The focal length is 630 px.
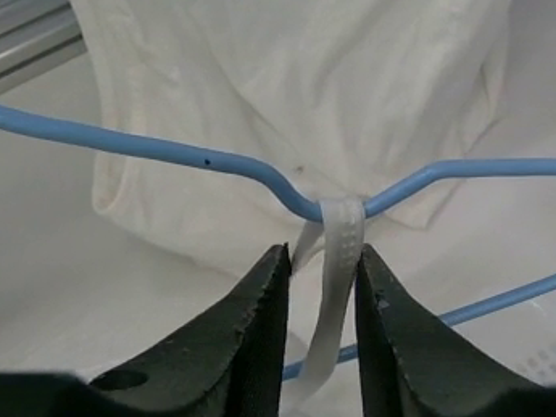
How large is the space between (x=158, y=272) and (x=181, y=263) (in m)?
0.02

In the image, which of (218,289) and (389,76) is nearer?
(389,76)

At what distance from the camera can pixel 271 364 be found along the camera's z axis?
0.12 metres

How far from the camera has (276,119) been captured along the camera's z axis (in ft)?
1.47

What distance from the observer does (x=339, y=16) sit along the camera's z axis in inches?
16.38

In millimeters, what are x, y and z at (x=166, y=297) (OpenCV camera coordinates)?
(-81, 65, 483)

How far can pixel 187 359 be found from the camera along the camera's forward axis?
8.6 centimetres

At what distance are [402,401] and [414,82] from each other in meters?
0.38

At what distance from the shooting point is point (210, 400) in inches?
2.71

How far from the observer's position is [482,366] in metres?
0.08

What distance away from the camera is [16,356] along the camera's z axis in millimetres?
466

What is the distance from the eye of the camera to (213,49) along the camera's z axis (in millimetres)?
411

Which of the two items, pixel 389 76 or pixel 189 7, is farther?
pixel 389 76

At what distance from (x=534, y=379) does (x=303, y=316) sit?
16.7 centimetres

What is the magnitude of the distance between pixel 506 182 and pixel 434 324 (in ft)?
1.51

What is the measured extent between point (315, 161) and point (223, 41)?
0.11 meters

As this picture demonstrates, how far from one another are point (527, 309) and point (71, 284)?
324mm

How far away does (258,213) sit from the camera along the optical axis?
0.45 m

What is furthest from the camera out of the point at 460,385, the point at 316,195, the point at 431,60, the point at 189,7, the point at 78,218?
the point at 78,218

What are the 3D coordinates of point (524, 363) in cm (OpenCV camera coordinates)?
(15.7, 9.8, 39.3)

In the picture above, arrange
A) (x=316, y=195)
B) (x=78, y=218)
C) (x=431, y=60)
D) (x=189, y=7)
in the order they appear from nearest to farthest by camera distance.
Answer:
(x=189, y=7) < (x=431, y=60) < (x=316, y=195) < (x=78, y=218)

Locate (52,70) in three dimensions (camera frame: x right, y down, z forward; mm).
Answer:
(-196, -122, 563)
